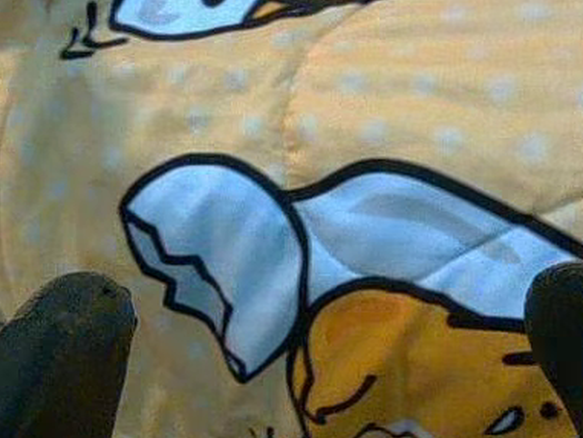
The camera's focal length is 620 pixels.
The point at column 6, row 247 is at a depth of 34.3 centimeters.
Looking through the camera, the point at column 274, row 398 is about 31.3 centimeters away.
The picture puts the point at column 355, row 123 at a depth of 25.6 centimeters.
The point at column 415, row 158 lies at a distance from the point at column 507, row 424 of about 11.6 centimeters.
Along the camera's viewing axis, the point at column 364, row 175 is 25.1 centimeters out.
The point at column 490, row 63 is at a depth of 24.1 centimeters.
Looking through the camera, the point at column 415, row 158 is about 24.2 centimeters away.
